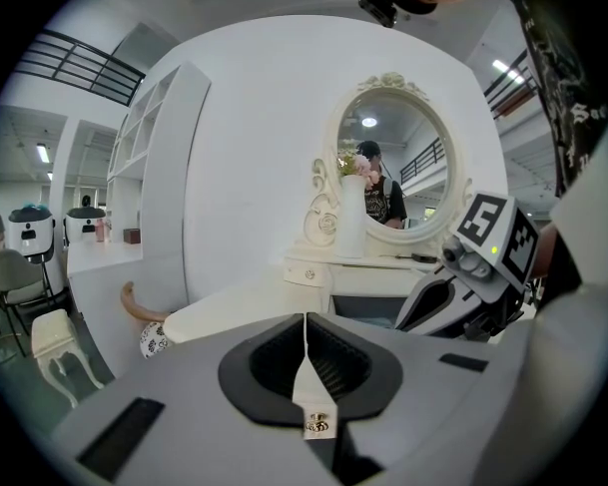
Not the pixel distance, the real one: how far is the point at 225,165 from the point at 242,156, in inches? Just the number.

3.9

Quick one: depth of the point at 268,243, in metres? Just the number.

0.598

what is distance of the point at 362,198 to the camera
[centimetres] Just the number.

40.5

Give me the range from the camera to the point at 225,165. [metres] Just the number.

0.615

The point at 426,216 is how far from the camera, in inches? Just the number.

17.7

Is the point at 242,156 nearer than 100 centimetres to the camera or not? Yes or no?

Yes

